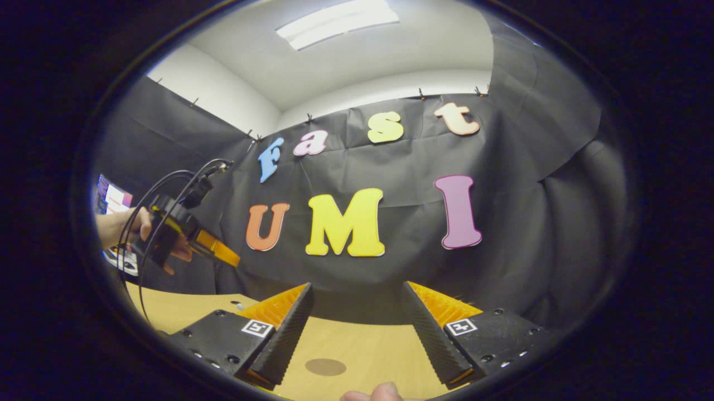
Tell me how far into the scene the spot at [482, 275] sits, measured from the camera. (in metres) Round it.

0.45

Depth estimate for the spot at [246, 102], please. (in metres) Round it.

1.64

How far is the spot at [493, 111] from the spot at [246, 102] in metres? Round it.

2.67

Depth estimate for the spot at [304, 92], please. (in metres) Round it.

2.01

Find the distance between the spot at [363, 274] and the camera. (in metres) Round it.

0.61

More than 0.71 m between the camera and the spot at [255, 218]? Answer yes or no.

yes

